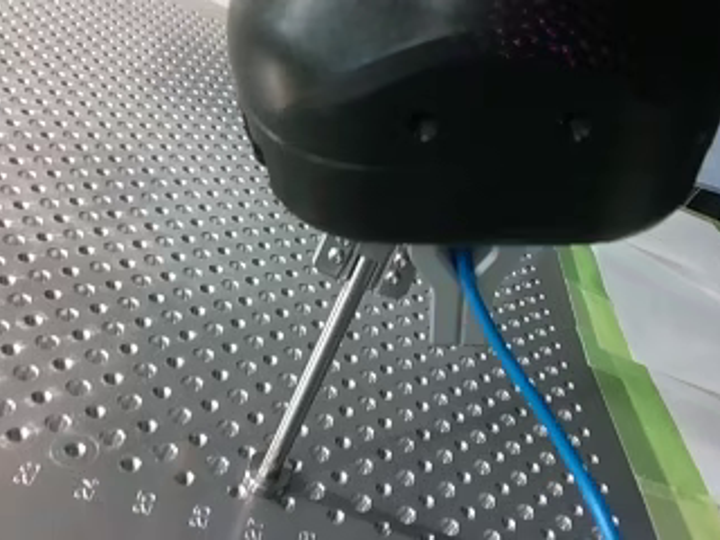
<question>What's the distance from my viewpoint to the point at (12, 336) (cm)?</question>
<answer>29.1 cm</answer>
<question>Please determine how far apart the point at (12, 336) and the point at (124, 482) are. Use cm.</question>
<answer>8.5 cm</answer>
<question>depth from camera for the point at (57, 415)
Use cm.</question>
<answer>26.6 cm</answer>
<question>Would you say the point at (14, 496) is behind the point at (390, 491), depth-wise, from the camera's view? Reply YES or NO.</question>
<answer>NO</answer>
